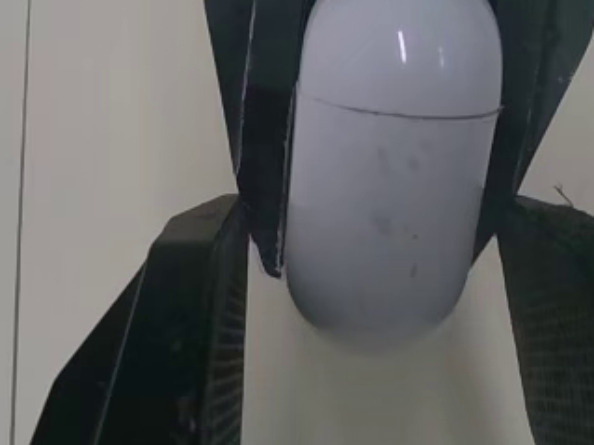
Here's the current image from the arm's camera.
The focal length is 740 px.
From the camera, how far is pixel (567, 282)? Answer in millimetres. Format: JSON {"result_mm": 72}
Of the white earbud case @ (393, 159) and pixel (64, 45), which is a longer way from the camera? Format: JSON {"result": "pixel (64, 45)"}
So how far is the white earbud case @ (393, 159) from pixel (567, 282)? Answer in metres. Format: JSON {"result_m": 0.021}
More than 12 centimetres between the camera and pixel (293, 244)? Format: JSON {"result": false}
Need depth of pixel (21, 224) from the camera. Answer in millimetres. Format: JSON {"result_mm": 267}
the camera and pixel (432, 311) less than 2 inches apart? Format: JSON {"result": false}
